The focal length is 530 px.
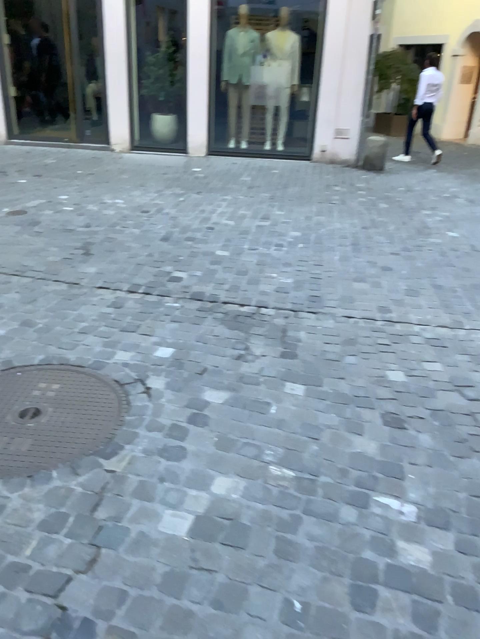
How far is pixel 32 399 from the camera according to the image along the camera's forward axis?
2.22 m

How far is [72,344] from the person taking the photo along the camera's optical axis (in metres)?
2.68

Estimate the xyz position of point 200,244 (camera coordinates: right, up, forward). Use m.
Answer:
(-0.31, 0.54, 4.22)

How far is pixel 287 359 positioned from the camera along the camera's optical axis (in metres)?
2.65

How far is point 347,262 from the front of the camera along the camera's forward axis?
159 inches

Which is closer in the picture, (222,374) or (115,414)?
(115,414)

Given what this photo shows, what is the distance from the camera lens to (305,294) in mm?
3443

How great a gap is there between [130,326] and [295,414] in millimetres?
1112

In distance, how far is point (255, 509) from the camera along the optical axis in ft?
5.66

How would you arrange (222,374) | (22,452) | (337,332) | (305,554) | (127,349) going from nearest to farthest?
1. (305,554)
2. (22,452)
3. (222,374)
4. (127,349)
5. (337,332)

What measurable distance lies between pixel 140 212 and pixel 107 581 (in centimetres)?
388

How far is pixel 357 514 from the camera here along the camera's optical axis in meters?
1.72

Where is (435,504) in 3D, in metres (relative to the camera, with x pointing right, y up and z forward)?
(0.65, -0.64, 1.78)

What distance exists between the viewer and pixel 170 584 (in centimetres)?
145

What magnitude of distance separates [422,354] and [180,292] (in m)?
1.50

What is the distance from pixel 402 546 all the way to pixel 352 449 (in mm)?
464

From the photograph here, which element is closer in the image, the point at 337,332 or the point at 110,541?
the point at 110,541

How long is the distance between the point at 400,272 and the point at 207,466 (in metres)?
2.53

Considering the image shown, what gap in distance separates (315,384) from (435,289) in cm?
161

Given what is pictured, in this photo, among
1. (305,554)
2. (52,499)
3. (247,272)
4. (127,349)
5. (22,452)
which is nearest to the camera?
(305,554)

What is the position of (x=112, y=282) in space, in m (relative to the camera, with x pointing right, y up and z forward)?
(-0.82, 0.20, 3.47)

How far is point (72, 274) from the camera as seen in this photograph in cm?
357
